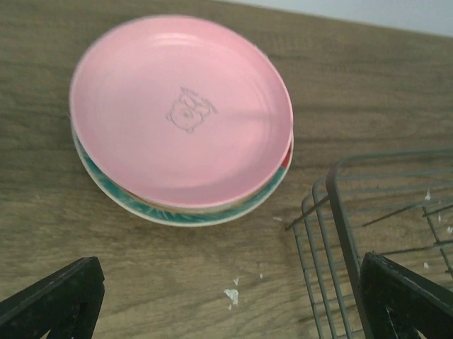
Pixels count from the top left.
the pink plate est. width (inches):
7.7
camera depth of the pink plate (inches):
10.6
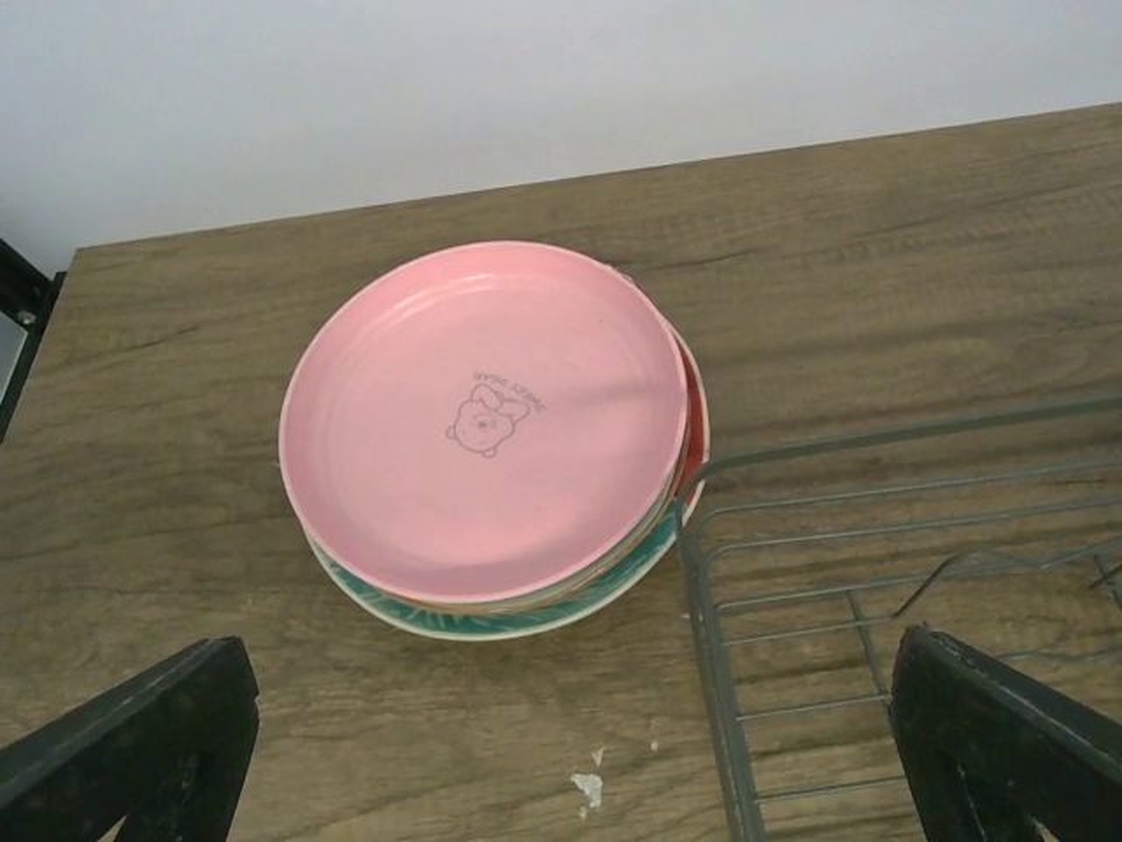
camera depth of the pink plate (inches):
14.0
